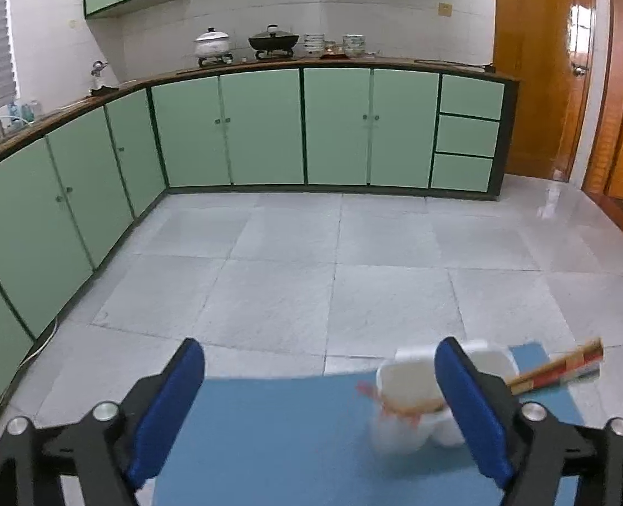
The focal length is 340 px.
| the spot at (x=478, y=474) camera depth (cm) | 31.1 |
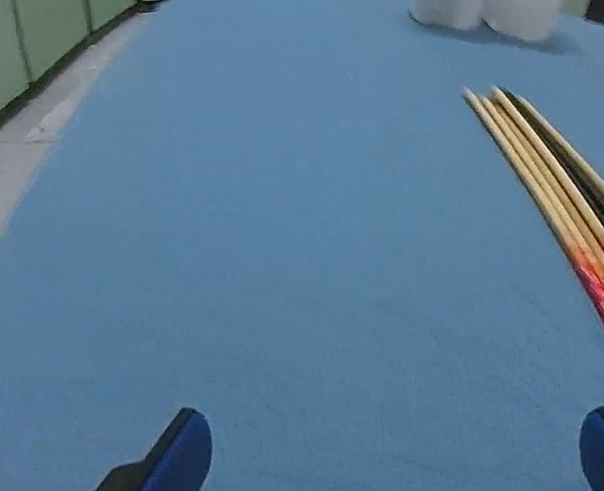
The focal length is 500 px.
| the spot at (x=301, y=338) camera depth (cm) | 17.5 |
